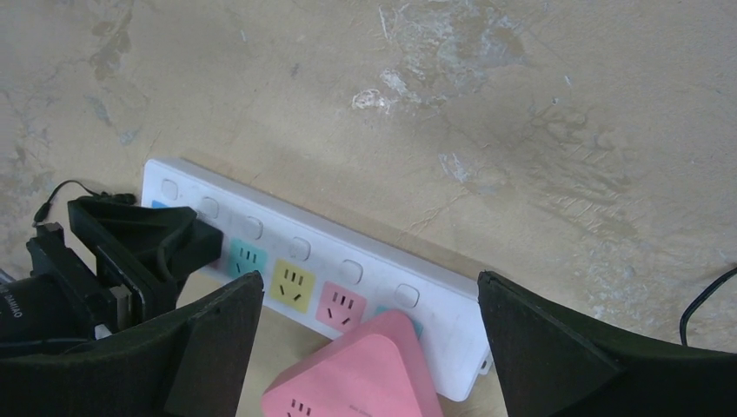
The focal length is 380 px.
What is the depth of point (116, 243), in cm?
22.5
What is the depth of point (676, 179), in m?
0.214
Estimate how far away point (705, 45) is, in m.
0.199
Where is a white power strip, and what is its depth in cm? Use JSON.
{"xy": [339, 277], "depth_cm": 26.6}
